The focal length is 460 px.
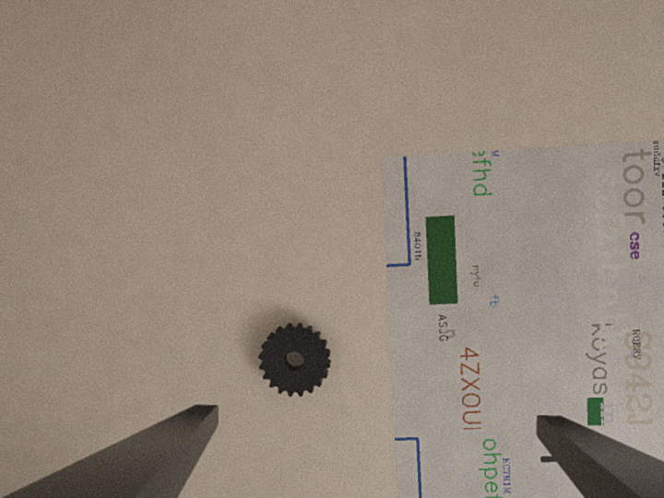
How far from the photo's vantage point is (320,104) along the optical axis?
26.7 cm

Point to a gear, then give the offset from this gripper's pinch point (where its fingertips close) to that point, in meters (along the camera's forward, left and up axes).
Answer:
[288, 372], offset (0.123, 0.039, -0.018)

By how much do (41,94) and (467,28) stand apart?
254mm

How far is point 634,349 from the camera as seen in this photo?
0.265 meters

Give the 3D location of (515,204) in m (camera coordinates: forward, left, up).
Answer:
(0.264, -0.105, 0.026)

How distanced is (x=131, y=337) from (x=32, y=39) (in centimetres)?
18.8

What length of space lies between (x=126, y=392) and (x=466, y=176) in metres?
0.243

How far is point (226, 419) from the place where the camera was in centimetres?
28.0

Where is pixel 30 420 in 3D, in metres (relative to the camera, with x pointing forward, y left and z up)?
(0.287, 0.189, -0.108)

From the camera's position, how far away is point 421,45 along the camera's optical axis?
0.860 feet

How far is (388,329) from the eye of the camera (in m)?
0.272

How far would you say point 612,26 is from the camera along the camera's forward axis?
25.6 centimetres

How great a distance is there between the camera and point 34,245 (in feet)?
0.922

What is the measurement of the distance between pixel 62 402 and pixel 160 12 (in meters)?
0.244

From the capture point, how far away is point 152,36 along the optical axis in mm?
270
